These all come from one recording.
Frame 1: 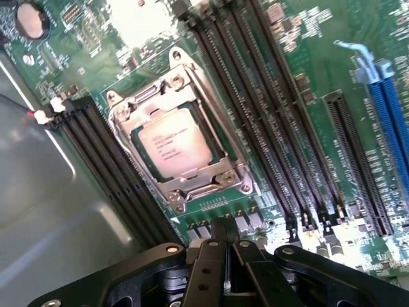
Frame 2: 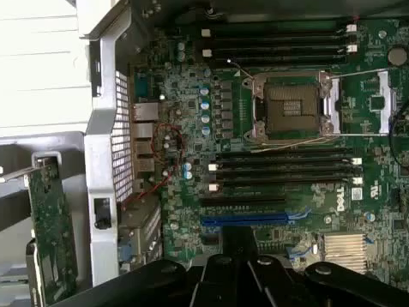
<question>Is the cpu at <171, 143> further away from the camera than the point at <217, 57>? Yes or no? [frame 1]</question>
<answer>yes</answer>
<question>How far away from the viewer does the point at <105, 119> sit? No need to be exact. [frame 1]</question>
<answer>18 centimetres or so.</answer>
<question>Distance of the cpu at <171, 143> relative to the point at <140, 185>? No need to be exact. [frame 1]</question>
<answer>Approximately 5 centimetres.</answer>
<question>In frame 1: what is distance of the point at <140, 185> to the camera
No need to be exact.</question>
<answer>Close to 19 centimetres.</answer>
